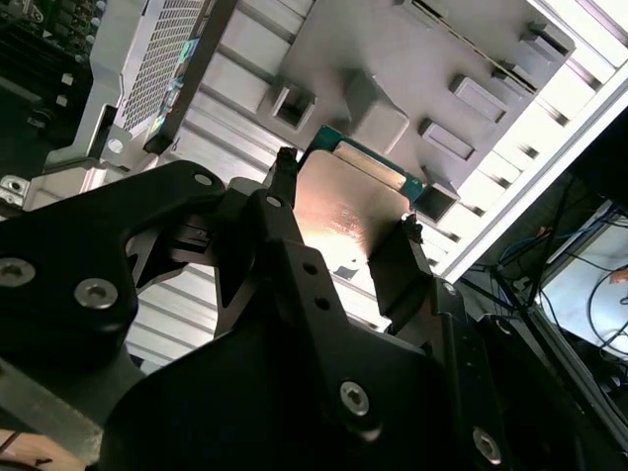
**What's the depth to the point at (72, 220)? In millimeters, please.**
74 millimeters

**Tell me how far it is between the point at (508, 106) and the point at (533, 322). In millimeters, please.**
978 millimeters

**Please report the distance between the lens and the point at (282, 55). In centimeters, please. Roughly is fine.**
35 centimeters

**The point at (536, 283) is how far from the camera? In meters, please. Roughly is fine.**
1.18 meters

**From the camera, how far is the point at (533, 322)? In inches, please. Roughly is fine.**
45 inches

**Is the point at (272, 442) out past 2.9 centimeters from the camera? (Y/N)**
Y

